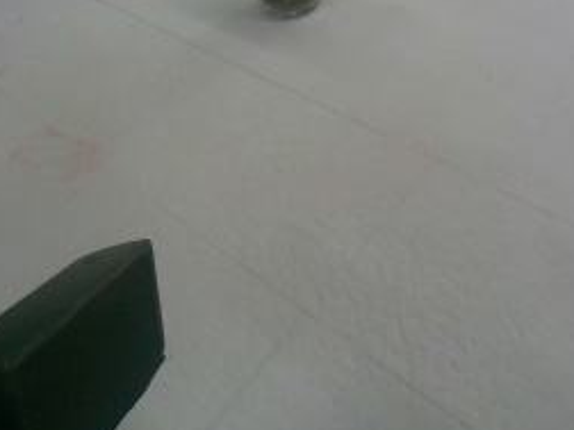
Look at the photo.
closer one (the spot at <502, 80>, the spot at <454, 426>) - the spot at <454, 426>
range to the spot at <452, 60> - 0.26 m
the spot at <210, 155> depth estimate - 0.26 m
nearer the camera, the spot at <17, 203> or the spot at <351, 262> - the spot at <351, 262>
d(the spot at <454, 426>, the spot at <210, 155>) - 0.17 m
real distance the spot at <502, 80> to the spot at <17, 203> - 0.25 m
